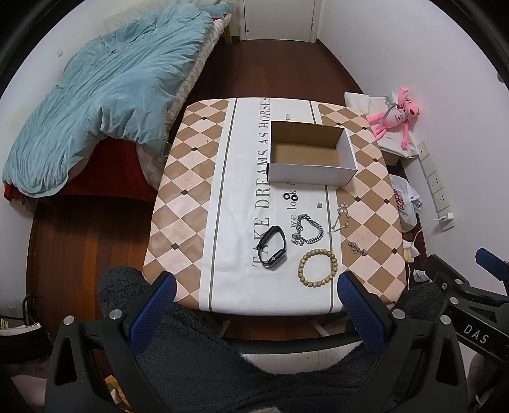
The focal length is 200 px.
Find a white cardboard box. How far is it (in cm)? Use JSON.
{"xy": [313, 154], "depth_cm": 44.0}
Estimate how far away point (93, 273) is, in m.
0.76
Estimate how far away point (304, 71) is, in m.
1.32
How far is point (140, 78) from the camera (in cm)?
38.4
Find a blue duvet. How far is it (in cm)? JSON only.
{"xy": [119, 86], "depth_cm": 36.0}
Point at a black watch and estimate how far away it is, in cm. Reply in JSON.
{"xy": [276, 228], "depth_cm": 37.0}
